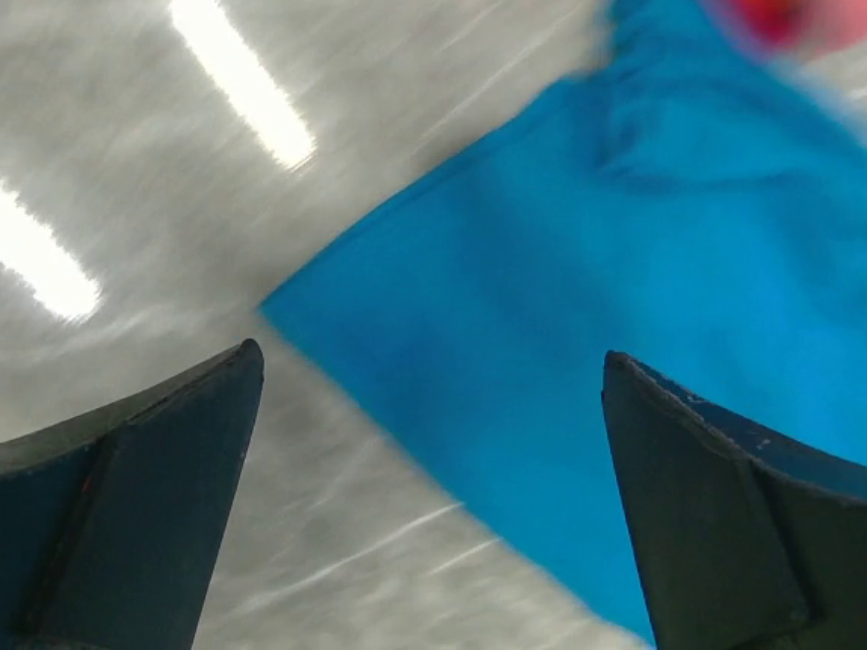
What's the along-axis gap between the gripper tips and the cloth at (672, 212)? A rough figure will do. 133 millimeters
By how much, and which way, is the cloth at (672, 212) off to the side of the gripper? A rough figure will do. Right by 111 millimeters
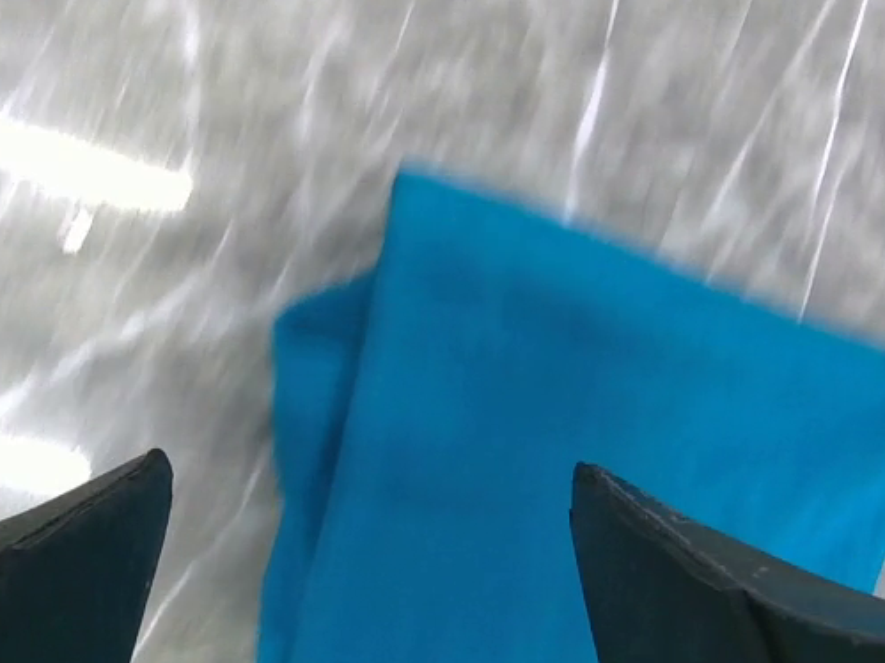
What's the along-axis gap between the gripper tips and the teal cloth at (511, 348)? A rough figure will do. 69 millimeters
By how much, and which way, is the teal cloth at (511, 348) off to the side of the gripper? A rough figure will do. Right by 41 millimeters
